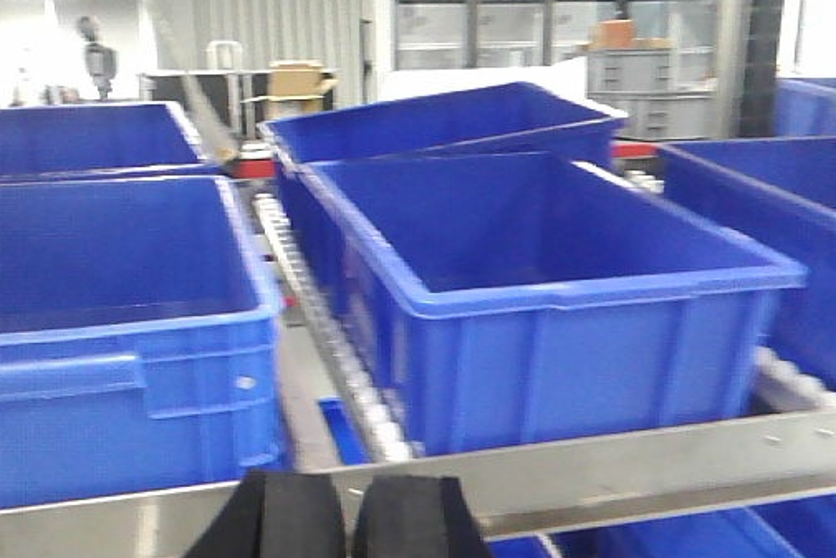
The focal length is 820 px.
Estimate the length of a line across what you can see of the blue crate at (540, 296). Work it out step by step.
Actual span ≈ 39.7 cm
Endpoints: (349, 311), (801, 276)
Apparent span = √((801 - 349)² + (311 - 276)²) = 453 px
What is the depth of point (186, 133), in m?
1.24
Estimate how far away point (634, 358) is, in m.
0.69
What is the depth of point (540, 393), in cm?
68.8
